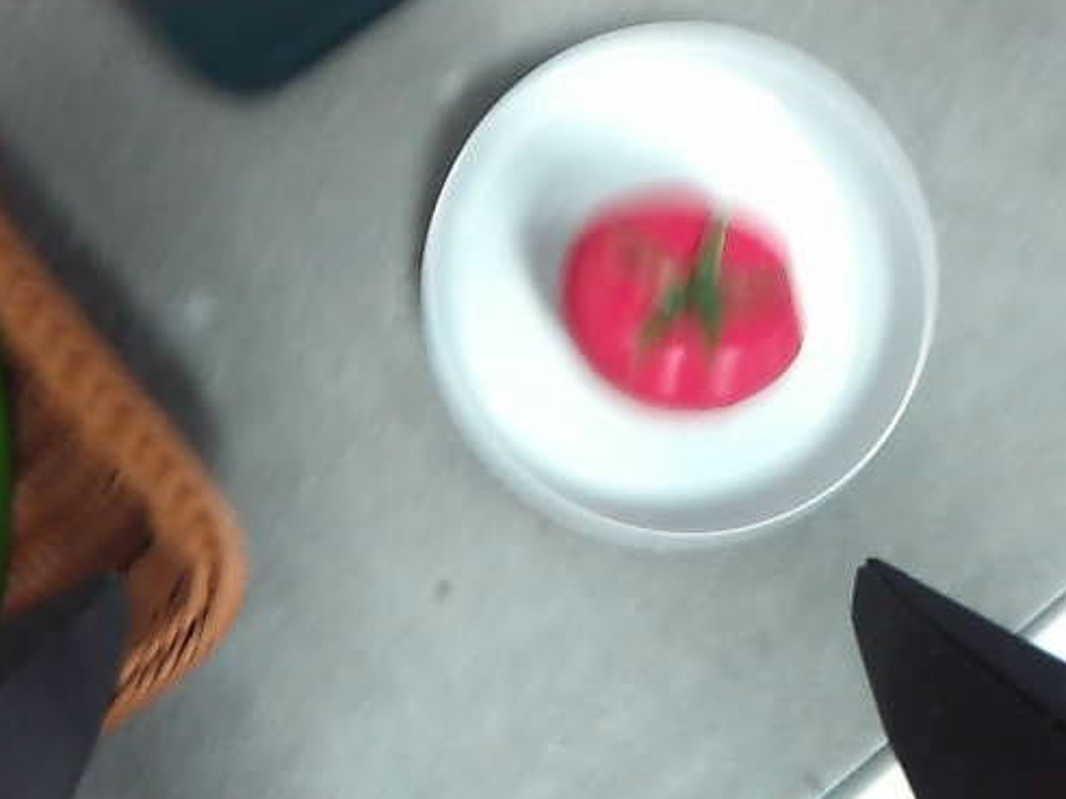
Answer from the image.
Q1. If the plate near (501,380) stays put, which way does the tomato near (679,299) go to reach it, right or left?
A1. Left

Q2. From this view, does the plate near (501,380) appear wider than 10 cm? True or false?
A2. True

